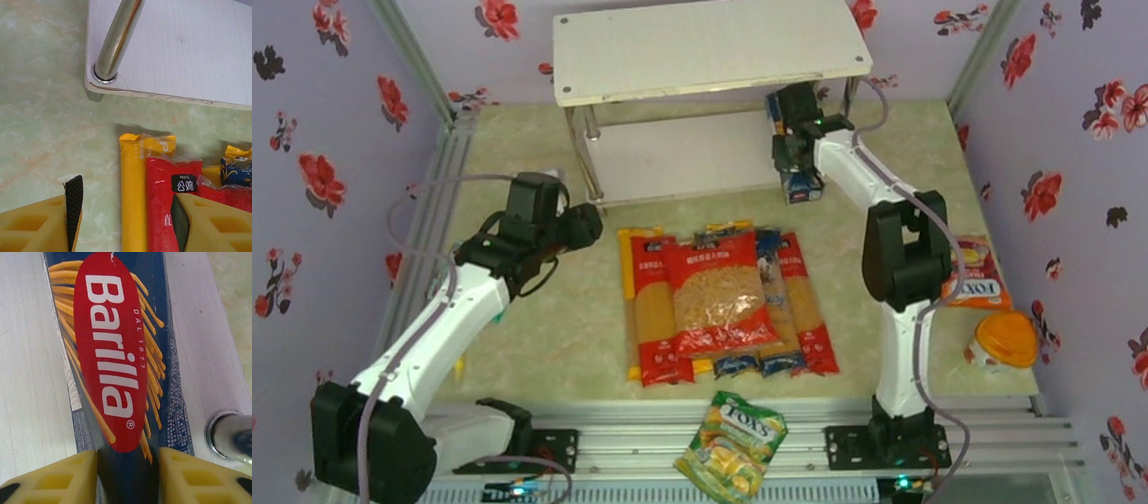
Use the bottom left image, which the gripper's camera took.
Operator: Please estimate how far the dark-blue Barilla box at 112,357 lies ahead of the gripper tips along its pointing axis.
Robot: 0.011 meters
